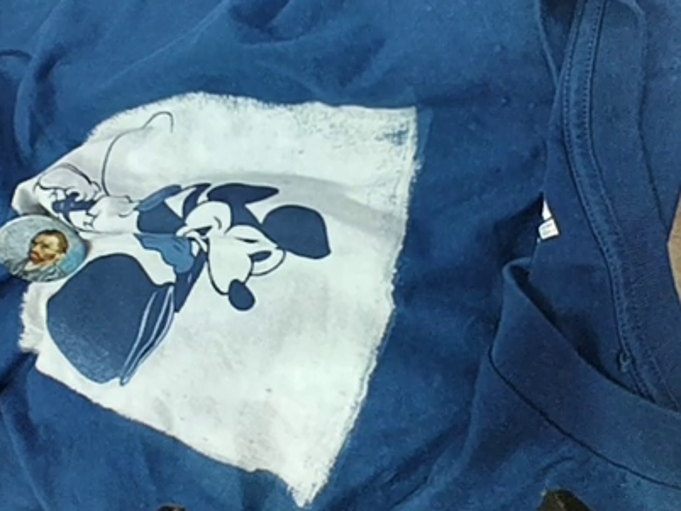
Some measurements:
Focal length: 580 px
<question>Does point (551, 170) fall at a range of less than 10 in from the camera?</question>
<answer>yes</answer>
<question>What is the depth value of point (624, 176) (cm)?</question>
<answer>approx. 16.8 cm</answer>
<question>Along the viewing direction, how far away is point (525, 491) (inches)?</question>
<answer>approx. 6.1 in</answer>
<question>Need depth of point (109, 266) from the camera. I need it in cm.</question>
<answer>approx. 24.8 cm</answer>
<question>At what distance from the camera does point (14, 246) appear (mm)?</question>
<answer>approx. 236 mm</answer>
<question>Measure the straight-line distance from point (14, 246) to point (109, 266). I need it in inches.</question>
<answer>approx. 1.9 in</answer>
